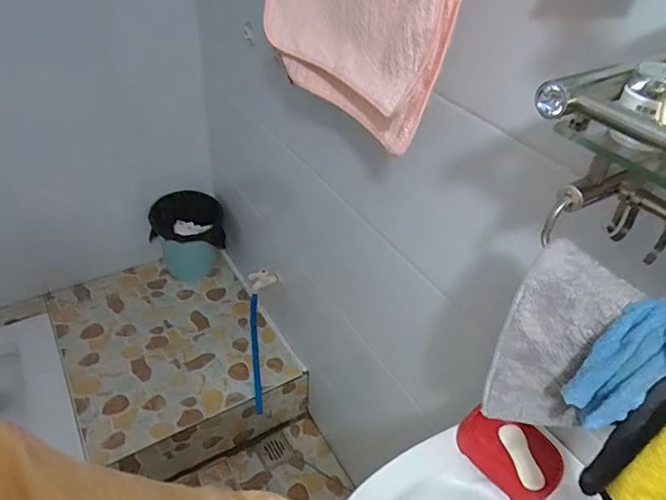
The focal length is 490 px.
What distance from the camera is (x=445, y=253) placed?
4.860 ft

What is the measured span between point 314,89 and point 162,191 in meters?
1.147

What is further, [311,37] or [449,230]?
[449,230]

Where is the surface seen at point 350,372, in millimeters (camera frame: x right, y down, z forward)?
(61, 422, 1691)

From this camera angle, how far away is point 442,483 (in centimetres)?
65.9

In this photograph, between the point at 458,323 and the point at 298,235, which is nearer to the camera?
the point at 458,323

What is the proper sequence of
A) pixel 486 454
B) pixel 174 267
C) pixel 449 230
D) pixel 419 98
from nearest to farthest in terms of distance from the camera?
pixel 419 98 → pixel 486 454 → pixel 449 230 → pixel 174 267

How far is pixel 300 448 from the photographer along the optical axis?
1.564 meters

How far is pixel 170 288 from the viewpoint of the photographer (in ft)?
5.913

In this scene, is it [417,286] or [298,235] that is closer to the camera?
[417,286]

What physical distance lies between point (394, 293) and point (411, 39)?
115.9cm

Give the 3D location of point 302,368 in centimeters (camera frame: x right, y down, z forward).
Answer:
(-9.7, 37.5, 155.2)

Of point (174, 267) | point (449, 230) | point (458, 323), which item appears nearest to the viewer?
point (449, 230)

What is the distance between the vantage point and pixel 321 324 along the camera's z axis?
5.587ft

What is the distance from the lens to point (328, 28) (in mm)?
674

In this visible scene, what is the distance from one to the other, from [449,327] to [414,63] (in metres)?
1.169

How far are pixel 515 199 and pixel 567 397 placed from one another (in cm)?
28.8

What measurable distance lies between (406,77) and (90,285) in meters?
1.628

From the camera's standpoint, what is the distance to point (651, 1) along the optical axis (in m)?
0.438

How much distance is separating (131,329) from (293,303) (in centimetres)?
55.2

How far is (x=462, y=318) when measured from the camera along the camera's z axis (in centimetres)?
155.9

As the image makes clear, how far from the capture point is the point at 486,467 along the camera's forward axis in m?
0.660

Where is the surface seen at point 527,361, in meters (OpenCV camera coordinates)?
(0.176, 0.101, 0.445)
